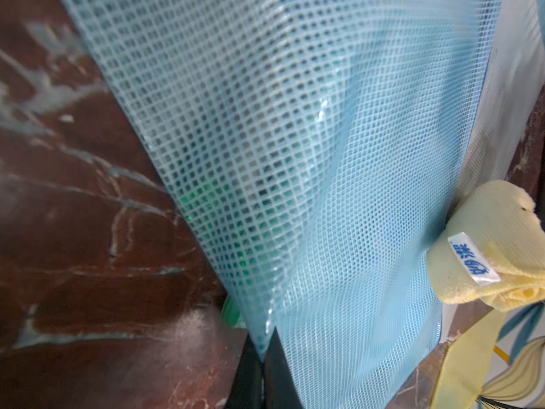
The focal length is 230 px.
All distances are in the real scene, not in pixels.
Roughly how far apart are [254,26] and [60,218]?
0.246 feet

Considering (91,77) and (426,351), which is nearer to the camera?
(91,77)

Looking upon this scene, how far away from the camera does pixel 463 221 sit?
17.3 centimetres

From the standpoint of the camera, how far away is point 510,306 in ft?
0.539

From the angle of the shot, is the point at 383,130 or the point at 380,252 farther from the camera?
the point at 380,252

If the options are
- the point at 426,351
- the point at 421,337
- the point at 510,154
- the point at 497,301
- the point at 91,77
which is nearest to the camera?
the point at 91,77

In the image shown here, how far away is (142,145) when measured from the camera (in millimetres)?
71

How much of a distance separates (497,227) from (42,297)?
0.785 feet

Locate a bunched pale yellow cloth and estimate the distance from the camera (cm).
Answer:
[501, 247], 15.6 cm

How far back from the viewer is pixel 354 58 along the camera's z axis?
0.235 feet

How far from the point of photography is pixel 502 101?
243mm

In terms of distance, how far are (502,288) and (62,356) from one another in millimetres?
234

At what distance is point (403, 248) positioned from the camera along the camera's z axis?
0.160 m

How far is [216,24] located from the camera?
0.061 m

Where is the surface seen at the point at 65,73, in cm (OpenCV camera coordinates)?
(-5.5, -3.2, 5.7)

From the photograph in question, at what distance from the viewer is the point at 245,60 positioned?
0.063 meters

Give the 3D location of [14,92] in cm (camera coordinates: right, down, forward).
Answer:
(-6.4, -2.6, 5.3)

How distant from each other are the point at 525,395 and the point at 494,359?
0.071 meters
